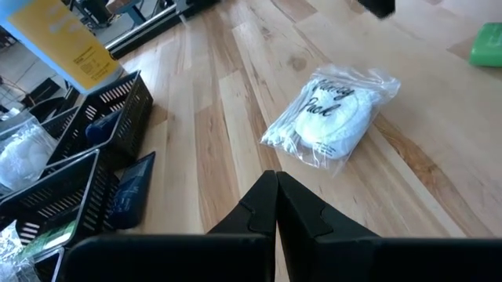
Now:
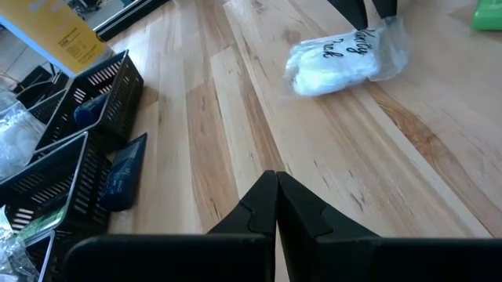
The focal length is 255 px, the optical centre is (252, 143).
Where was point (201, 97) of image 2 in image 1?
[210, 118]
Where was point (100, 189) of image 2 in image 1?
[108, 207]
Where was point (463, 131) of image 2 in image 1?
[464, 163]
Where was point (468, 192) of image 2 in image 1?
[470, 224]
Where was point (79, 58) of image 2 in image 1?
[92, 75]
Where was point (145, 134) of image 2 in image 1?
[153, 152]
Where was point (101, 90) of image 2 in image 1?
[112, 108]
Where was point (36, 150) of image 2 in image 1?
[47, 165]
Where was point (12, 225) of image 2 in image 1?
[20, 240]
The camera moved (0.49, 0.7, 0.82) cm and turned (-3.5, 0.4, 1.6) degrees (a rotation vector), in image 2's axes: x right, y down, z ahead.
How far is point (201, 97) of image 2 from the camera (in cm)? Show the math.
In image 1: (210, 118)
Lens distortion: small
With the camera's turn undone = (210, 118) rotated by (3.5, -0.4, -1.6) degrees = (207, 103)
Shift in x = 207 − 201 = 6 px, too small to triangulate
Depth ≈ 31.6 cm
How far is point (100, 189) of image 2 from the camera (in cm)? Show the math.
In image 1: (108, 207)
Lens distortion: small
With the camera's turn undone = (108, 207) rotated by (3.5, -0.4, -1.6) degrees = (109, 195)
Shift in x = 109 − 100 = 9 px, too small to triangulate
Depth ≈ 26.2 cm
